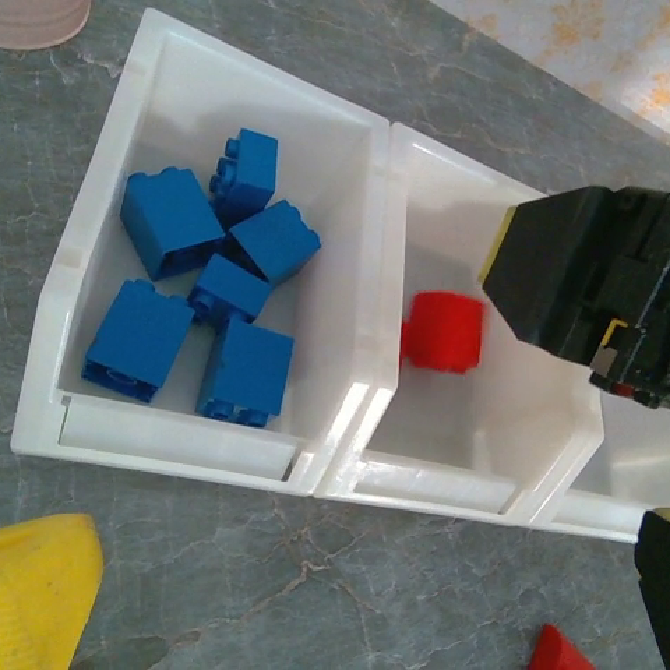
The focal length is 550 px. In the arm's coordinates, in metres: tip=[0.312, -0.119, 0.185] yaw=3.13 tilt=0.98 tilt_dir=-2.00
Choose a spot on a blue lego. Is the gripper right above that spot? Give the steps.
Blue lego: at (138, 338)
Spot straight below the gripper: (159, 559)
Gap right in the image ≈ -0.026 m
Gap up in the image ≈ 0.084 m
Image right, in the arm's axes = (cos(yaw), sin(yaw)) = (cos(3.13), sin(3.13)) = (-1.000, 0.012)
Image up, in the arm's axes = (-sin(yaw), cos(yaw)) = (-0.012, -1.000)
Move = gap right × image right + gap up × image up = -0.026 × (-1.000, 0.012) + 0.084 × (-0.012, -1.000) = (0.025, -0.084) m
New position = tip + move = (0.312, -0.119) + (0.025, -0.084) = (0.337, -0.203) m
Length of the move = √(0.025² + (-0.084)²) = 0.088 m
Lined up (within 0.02 m)? 0.088 ≥ 0.02, so no
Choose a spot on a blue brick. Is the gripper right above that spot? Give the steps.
Blue brick: at (242, 184)
Spot straight below the gripper: (159, 559)
Gap right in the image ≈ 0.006 m
Gap up in the image ≈ 0.163 m
Image right, in the arm's axes = (cos(yaw), sin(yaw)) = (cos(3.13), sin(3.13)) = (-1.000, 0.012)
Image up, in the arm's axes = (-sin(yaw), cos(yaw)) = (-0.012, -1.000)
Move = gap right × image right + gap up × image up = 0.006 × (-1.000, 0.012) + 0.163 × (-0.012, -1.000) = (-0.008, -0.163) m
New position = tip + move = (0.312, -0.119) + (-0.008, -0.163) = (0.304, -0.282) m
Length of the move = √((-0.008)² + (-0.163)²) = 0.163 m
Lined up (within 0.02 m)? 0.163 ≥ 0.02, so no
